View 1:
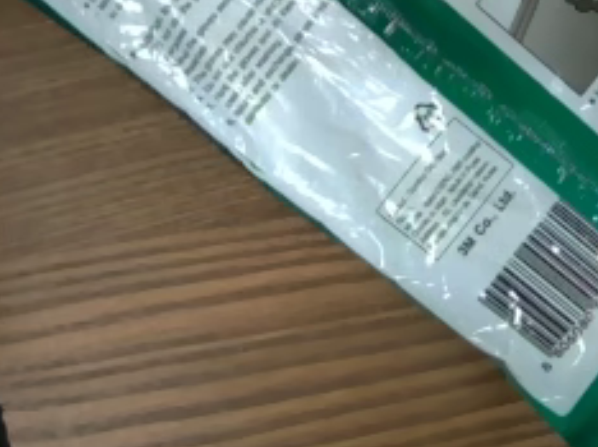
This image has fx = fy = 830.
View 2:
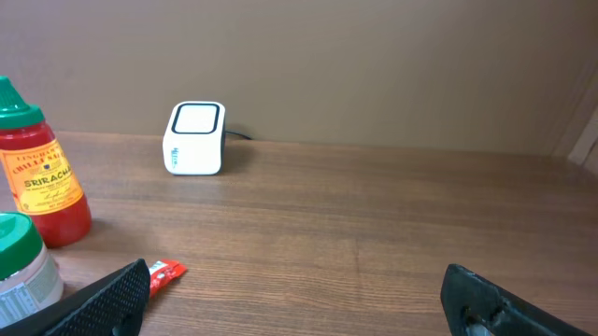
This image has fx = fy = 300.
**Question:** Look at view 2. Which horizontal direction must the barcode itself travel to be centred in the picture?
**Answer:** right

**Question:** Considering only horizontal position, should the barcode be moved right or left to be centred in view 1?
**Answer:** left

